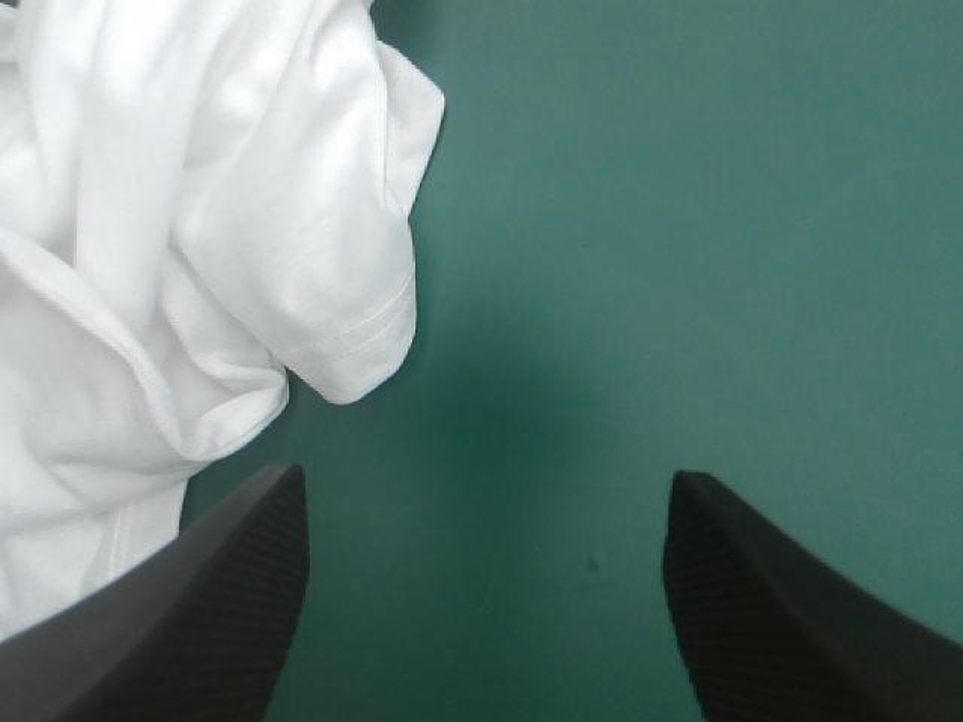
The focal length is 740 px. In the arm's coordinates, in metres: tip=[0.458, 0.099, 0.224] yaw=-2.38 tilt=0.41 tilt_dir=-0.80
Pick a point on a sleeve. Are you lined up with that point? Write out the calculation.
Sleeve: pixel (298, 236)
Going straight down, the gripper lands at: (483, 438)
Error right in the picture ≈ -0.060 m
Error up in the picture ≈ 0.064 m
Picture right, in the arm's axes = (cos(yaw), sin(yaw)) = (cos(-2.38), sin(-2.38)) = (-0.724, -0.690)
Picture up, in the arm's axes = (-sin(yaw), cos(yaw)) = (0.690, -0.724)
Move = error right · picture right + error up · picture up = -0.060 · (-0.724, -0.690) + 0.064 · (0.690, -0.724) = (0.088, -0.005) m
New position = tip + move = (0.458, 0.099) + (0.088, -0.005) = (0.546, 0.094) m
Length of the move = √(0.088² + (-0.005)²) = 0.088 m
Lined up (within 0.02 m)? 0.088 ≥ 0.02, so no
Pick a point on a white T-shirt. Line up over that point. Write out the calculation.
White T-shirt: pixel (212, 158)
Going straight down, the gripper lands at: (483, 438)
Error right in the picture ≈ -0.088 m
Error up in the picture ≈ 0.088 m
Picture right, in the arm's axes = (cos(yaw), sin(yaw)) = (cos(-2.38), sin(-2.38)) = (-0.724, -0.690)
Picture up, in the arm's axes = (-sin(yaw), cos(yaw)) = (0.690, -0.724)
Move = error right · picture right + error up · picture up = -0.088 · (-0.724, -0.690) + 0.088 · (0.690, -0.724) = (0.124, -0.003) m
New position = tip + move = (0.458, 0.099) + (0.124, -0.003) = (0.582, 0.096) m
Length of the move = √(0.124² + (-0.003)²) = 0.124 m
Lined up before moving (within 0.02 m)? 0.124 ≥ 0.02, so no
